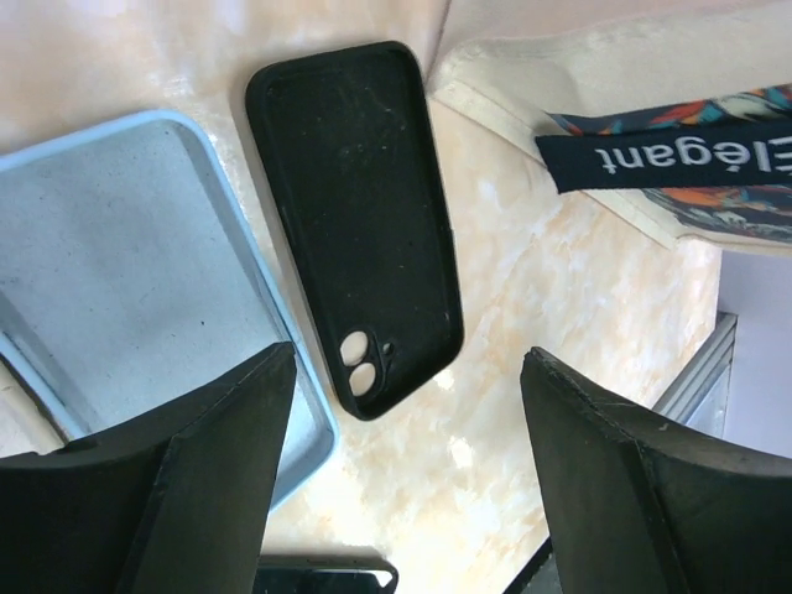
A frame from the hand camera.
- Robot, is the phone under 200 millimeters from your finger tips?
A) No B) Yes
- B
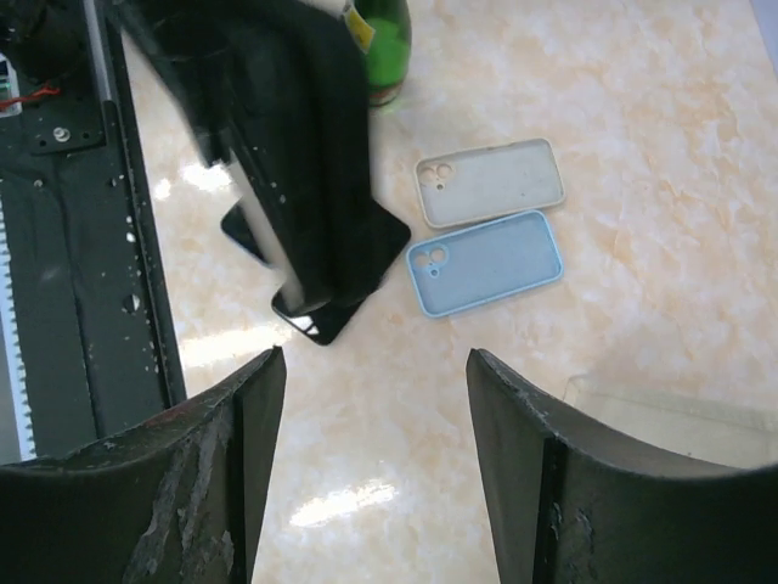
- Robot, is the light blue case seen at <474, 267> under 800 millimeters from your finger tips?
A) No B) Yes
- B
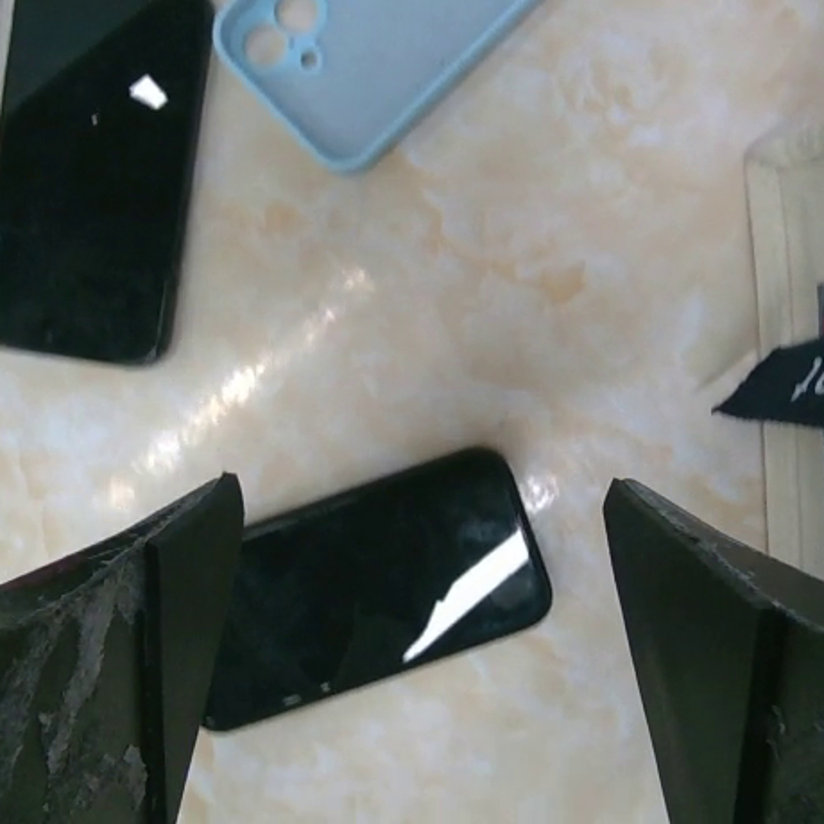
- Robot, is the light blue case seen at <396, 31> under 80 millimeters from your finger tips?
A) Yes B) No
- B
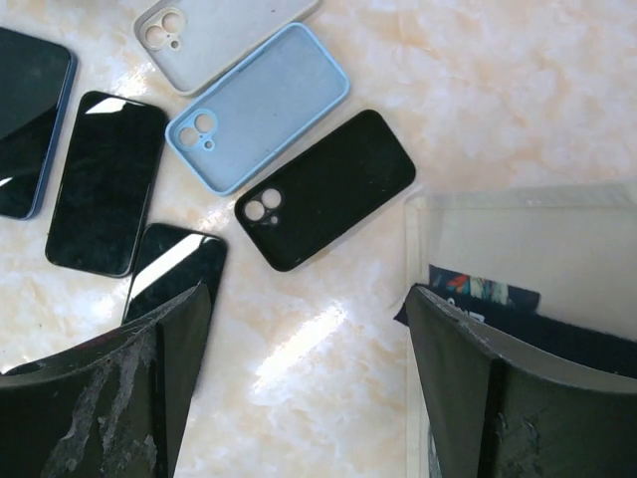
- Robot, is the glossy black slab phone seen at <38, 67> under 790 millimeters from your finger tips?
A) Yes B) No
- A
